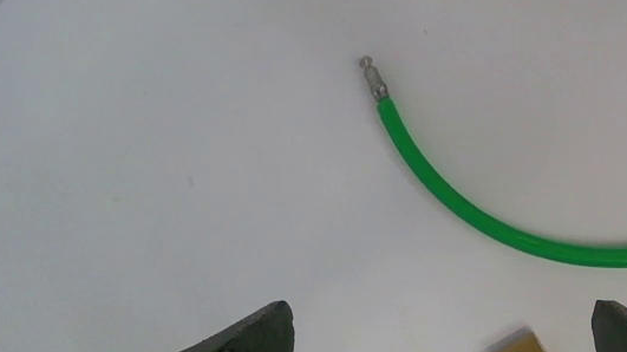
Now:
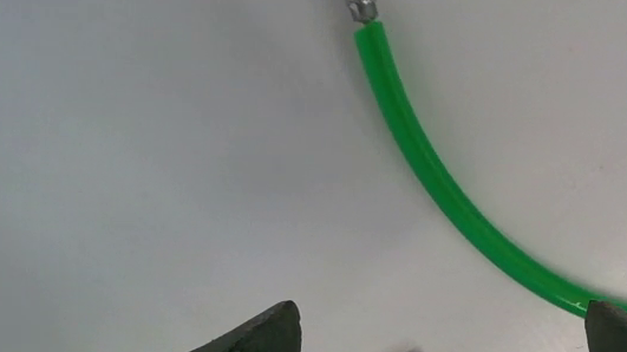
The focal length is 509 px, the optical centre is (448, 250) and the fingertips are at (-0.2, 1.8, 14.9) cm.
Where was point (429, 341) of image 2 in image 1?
[536, 319]
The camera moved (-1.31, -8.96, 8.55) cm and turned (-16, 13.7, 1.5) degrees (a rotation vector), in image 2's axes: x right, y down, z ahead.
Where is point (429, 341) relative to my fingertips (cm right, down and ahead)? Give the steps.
In image 1: (536, 319)
Lens distortion: small
With the camera's turn undone = (536, 319) rotated by (16, -13.7, -1.5) degrees = (413, 175)
Disparity in y = 175 − 341 = -166 px
Pixels from centre = 175 − 250 = -75 px
Depth = (focal length × move down − pixels from centre × move ahead) / disparity = (509 × (-8.96) − (-75) × 8.55) / (-166) = (-4560.64 − (-641.25)) / (-166) = -3919.39 / (-166) = 23.6 cm
Right of the camera = (x − centre x) × depth / focal length = (429 − 448) × 23.6 / 509 = -0.9 cm
Down from the camera = (y − centre y) × depth / focal length = (341 − 250) × 23.6 / 509 = 4.2 cm
From the fingertips = (right, down, depth) − fingertips = (-0.9, 4.2, 23.6) − (-0.2, 1.8, 14.9) = (-0.7, 2.4, 8.7) cm
If I closed now, would that point be between the fingertips? no
